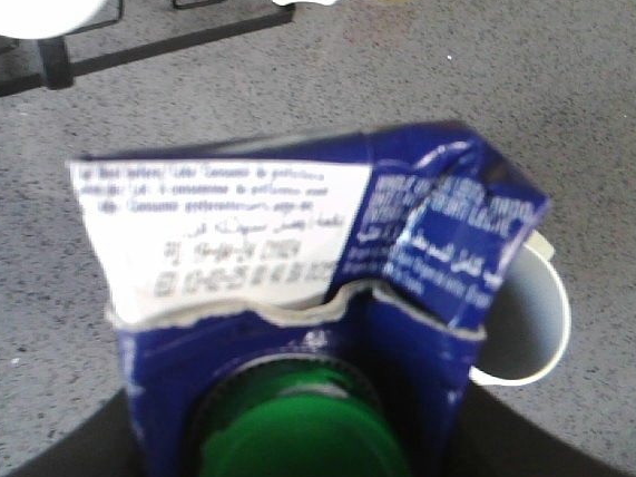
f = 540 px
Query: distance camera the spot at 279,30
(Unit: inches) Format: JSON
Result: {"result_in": 17.4}
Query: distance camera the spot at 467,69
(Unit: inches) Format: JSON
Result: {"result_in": 18.7}
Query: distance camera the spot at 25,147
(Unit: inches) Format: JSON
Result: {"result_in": 14.3}
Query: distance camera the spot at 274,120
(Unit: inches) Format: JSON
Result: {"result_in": 16.6}
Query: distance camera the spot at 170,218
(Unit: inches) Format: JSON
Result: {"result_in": 2.4}
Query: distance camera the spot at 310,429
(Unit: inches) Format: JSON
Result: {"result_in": 2.9}
